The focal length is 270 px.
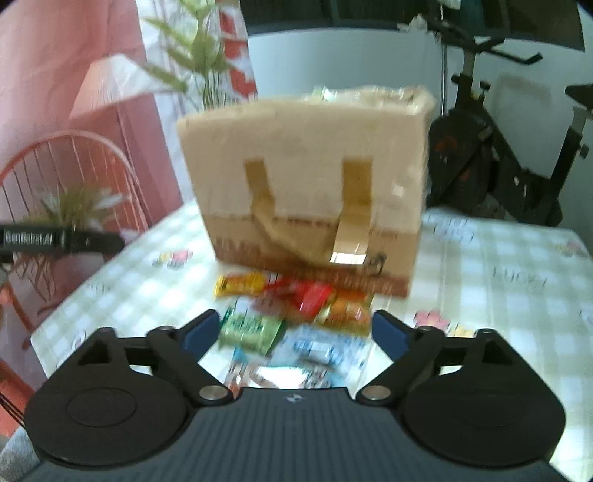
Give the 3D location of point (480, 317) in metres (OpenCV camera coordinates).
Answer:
(0.212, 0.083, 0.256)

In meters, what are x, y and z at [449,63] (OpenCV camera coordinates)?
(0.919, -1.075, 1.181)

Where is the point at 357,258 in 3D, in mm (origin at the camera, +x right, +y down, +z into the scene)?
(54, 12, 232)

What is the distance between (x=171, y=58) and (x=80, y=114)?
0.934 feet

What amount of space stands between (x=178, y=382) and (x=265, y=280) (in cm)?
31.2

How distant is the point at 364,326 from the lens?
0.278 m

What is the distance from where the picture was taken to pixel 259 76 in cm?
102.4

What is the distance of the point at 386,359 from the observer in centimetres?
24.6

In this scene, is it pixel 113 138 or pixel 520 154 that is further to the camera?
pixel 520 154

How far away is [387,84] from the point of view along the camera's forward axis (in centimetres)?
121.0

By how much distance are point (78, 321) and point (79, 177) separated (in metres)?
0.302

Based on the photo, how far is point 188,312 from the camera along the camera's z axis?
0.347 m

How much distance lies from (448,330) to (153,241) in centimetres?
55.0

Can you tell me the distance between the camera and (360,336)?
0.271 m

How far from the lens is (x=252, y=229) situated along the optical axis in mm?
345

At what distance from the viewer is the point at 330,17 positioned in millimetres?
1054

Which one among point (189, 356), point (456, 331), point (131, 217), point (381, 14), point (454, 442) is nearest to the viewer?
point (454, 442)

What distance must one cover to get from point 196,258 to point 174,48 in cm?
56.0

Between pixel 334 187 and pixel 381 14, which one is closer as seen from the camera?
pixel 334 187

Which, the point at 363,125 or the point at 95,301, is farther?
the point at 95,301

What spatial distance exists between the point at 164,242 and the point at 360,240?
42.9cm

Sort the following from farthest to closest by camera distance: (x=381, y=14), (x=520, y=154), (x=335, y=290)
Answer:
(x=381, y=14) → (x=520, y=154) → (x=335, y=290)

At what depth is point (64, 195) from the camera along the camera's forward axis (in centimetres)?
41.9
